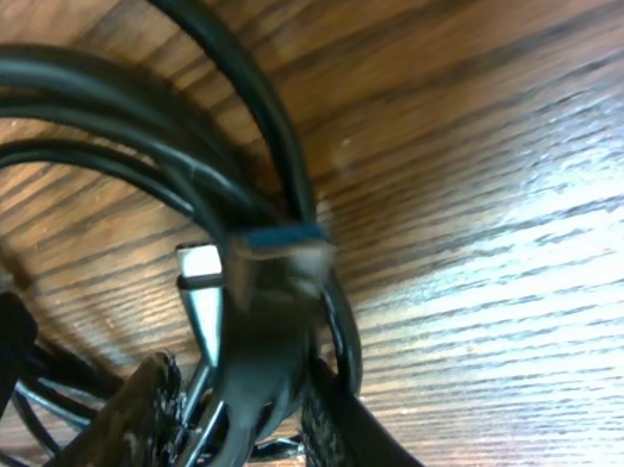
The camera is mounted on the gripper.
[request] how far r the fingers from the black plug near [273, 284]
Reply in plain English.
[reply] The straight-line distance between the gripper tips and the black plug near [273, 284] is 1.3 inches.
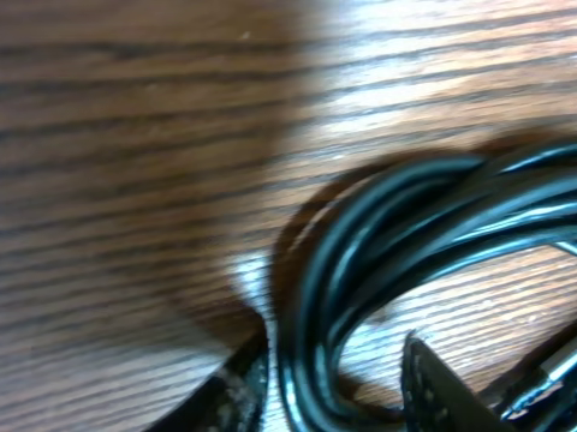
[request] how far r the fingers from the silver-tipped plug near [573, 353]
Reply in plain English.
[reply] The straight-line distance between the gripper tips and the silver-tipped plug near [573, 353] is 3.3 inches.
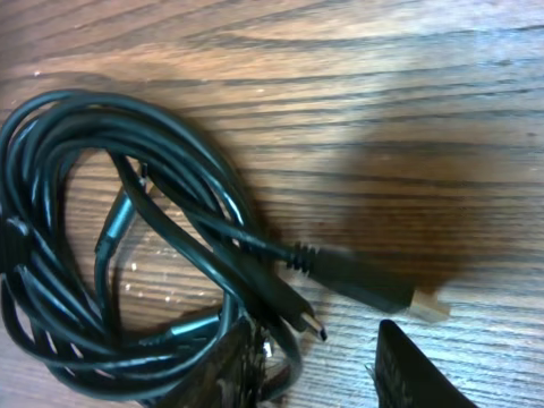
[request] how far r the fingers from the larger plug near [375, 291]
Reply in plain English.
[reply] The straight-line distance between the gripper tips and the larger plug near [375, 291] is 1.1 inches.
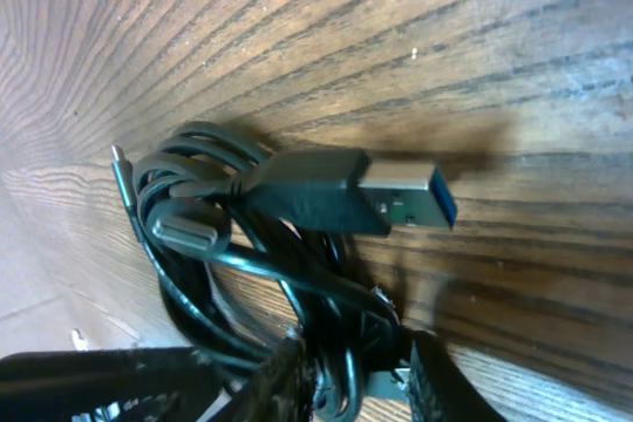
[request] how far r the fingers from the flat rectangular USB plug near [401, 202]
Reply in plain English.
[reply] The straight-line distance between the gripper tips and the flat rectangular USB plug near [401, 202] is 1.7 inches.
